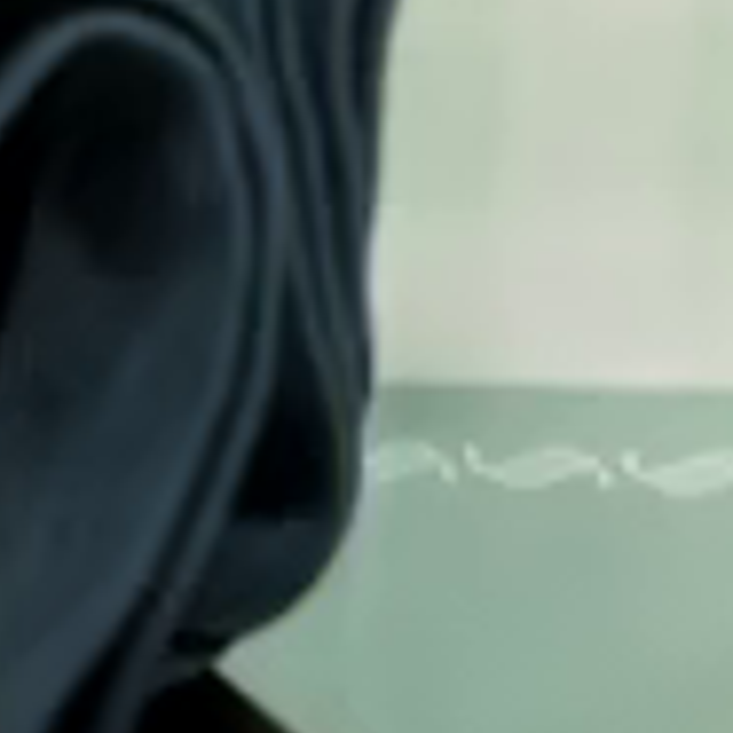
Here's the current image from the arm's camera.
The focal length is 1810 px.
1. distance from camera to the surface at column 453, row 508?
approx. 42.2 centimetres
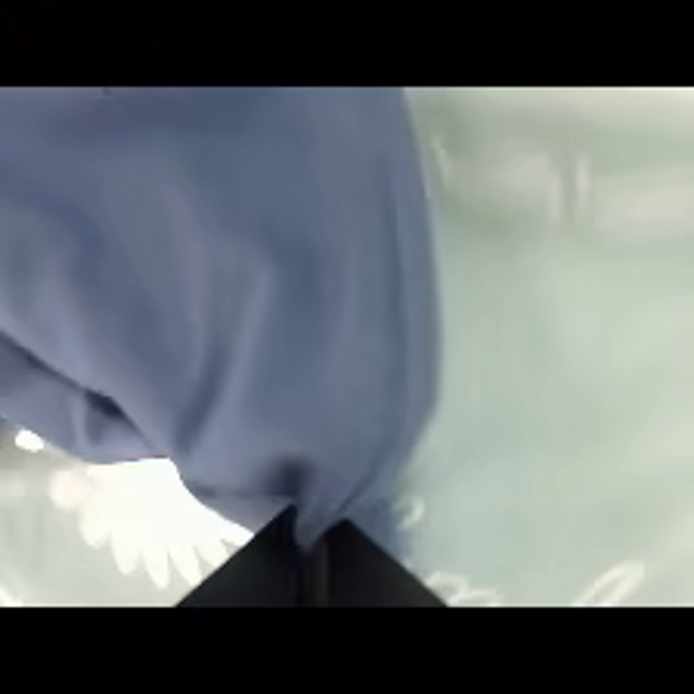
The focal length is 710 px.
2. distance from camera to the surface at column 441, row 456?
approx. 22.1 centimetres
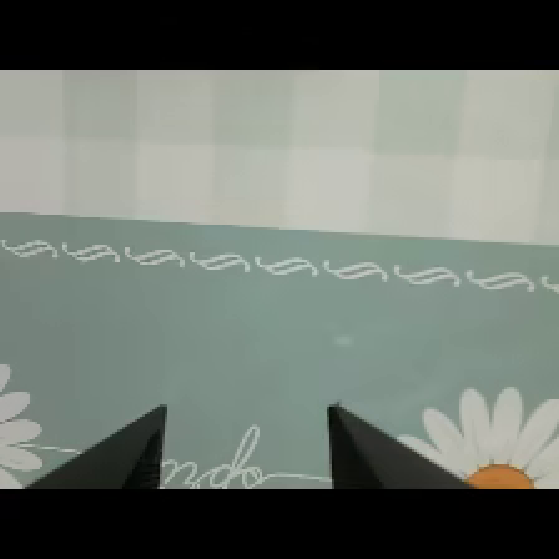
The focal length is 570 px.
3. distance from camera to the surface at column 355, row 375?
approx. 30.5 centimetres
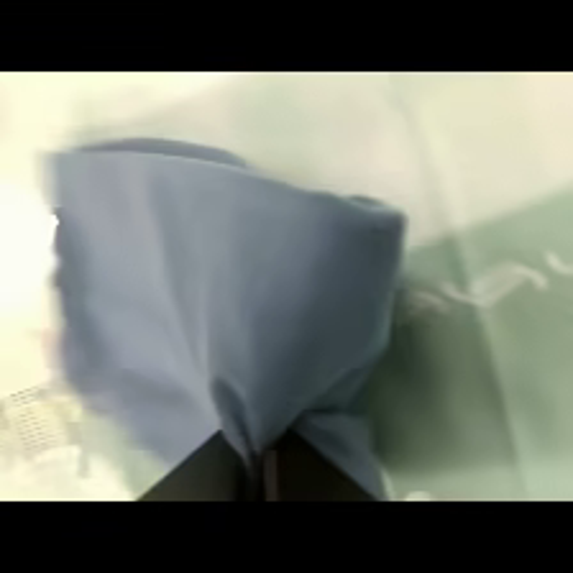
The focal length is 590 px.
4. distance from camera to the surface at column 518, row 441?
approx. 18.5 centimetres
